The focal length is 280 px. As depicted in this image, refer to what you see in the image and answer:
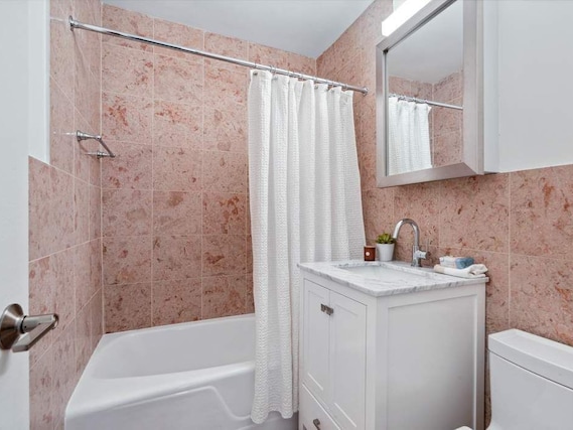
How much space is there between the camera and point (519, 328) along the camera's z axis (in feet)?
3.23

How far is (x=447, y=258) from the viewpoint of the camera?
117cm

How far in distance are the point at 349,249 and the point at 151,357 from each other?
149 centimetres

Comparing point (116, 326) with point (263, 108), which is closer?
point (263, 108)

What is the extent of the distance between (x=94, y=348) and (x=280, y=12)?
2370mm

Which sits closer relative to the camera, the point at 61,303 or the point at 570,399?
the point at 570,399

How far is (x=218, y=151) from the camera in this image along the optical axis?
218 cm

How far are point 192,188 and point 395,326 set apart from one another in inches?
65.9

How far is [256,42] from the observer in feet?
7.41

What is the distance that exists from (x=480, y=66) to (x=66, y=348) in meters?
1.96

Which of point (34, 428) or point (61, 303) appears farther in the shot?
point (61, 303)

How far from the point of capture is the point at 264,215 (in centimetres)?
152

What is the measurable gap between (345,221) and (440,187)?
57 cm

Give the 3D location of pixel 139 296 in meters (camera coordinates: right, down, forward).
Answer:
(-1.00, 0.56, 1.99)

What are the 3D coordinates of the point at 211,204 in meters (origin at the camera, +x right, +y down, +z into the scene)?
(-0.56, -0.07, 2.17)

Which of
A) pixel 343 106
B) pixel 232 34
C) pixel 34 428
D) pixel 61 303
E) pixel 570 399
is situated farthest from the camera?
pixel 232 34

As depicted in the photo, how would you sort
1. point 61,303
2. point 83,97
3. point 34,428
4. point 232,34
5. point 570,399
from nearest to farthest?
point 570,399 → point 34,428 → point 61,303 → point 83,97 → point 232,34

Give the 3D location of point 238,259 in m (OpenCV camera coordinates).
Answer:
(-0.37, 0.35, 2.23)

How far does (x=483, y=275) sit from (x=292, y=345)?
1.00 m

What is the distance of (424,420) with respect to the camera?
0.99 metres

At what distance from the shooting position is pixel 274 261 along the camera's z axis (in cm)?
158

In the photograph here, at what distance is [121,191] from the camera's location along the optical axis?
6.39 ft

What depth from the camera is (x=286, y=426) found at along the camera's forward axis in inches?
60.7
